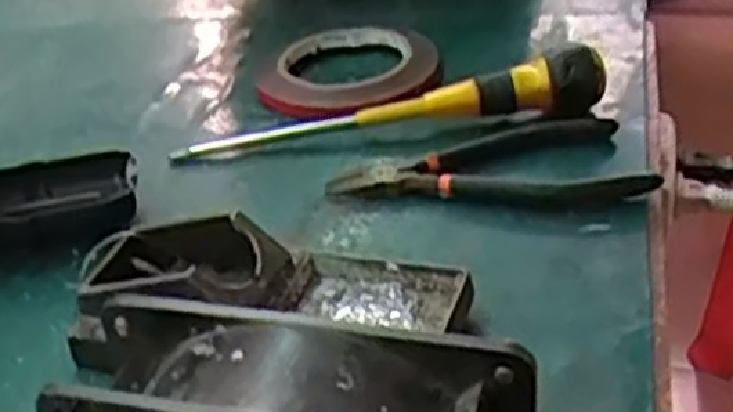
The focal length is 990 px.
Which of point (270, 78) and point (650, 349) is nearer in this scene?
point (650, 349)

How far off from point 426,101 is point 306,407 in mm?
343

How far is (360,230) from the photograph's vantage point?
0.493 meters

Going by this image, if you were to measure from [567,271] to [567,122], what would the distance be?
11.9 cm

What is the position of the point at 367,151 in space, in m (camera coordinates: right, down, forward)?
(0.000, -0.030, 0.545)

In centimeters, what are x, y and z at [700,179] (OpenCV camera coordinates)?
(20.0, -1.6, 60.3)

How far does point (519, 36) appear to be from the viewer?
0.695 m

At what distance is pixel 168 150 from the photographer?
58.1 cm

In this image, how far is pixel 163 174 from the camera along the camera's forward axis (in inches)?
21.82

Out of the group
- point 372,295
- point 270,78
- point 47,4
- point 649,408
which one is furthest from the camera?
point 47,4

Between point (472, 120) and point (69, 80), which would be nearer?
point (472, 120)

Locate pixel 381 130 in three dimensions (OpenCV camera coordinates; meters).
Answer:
(0.008, -0.042, 0.556)

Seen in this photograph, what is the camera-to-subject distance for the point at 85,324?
424mm

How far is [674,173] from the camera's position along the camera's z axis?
1.916 feet

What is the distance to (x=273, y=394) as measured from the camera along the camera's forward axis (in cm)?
23.8

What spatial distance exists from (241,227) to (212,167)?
129 mm

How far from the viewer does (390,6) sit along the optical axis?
71.9 cm

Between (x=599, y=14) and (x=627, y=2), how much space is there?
50 millimetres

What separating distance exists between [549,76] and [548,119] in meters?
0.023

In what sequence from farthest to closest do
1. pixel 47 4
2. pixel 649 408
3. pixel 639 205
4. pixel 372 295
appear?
pixel 47 4
pixel 639 205
pixel 372 295
pixel 649 408

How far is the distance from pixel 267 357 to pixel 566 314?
0.672 ft

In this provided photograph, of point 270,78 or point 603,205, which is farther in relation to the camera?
point 270,78

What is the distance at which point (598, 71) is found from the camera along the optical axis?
1.769 ft
